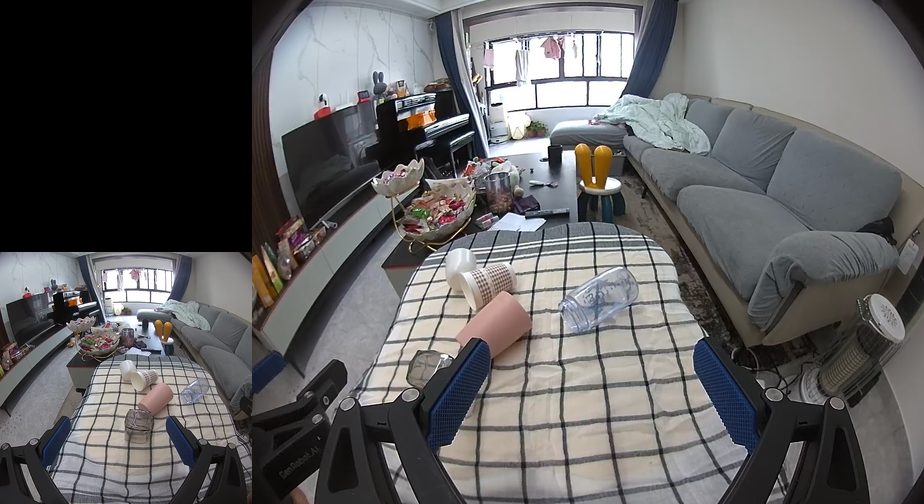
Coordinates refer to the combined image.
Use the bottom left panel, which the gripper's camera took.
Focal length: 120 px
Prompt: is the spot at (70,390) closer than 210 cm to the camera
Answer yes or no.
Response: yes

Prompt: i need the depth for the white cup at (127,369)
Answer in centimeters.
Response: 46.0 cm

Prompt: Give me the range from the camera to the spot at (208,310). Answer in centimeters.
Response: 167.8 cm

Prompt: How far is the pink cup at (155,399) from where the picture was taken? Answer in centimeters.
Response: 34.5 cm

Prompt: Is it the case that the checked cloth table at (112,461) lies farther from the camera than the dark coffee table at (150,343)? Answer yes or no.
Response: no

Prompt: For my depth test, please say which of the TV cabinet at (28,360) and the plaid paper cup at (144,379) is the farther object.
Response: the TV cabinet

